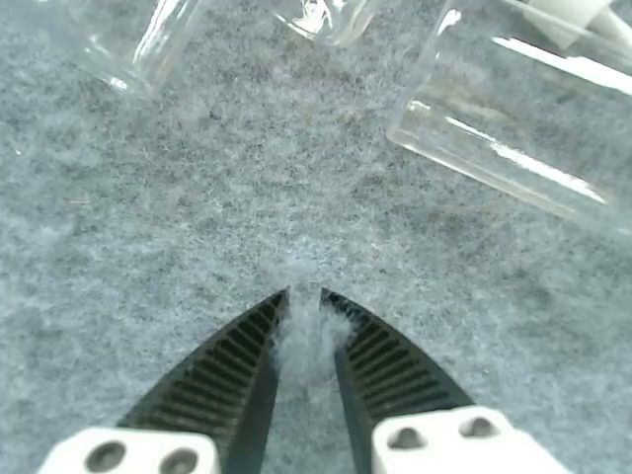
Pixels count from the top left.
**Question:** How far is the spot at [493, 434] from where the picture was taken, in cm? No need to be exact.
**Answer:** 7 cm

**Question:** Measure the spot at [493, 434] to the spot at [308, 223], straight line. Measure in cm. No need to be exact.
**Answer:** 8 cm

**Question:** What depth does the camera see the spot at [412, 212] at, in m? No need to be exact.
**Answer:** 0.13 m

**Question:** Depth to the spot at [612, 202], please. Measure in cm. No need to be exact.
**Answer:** 13 cm

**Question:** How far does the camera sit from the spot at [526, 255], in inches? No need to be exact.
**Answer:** 5 in

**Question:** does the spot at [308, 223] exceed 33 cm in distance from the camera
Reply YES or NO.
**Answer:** NO

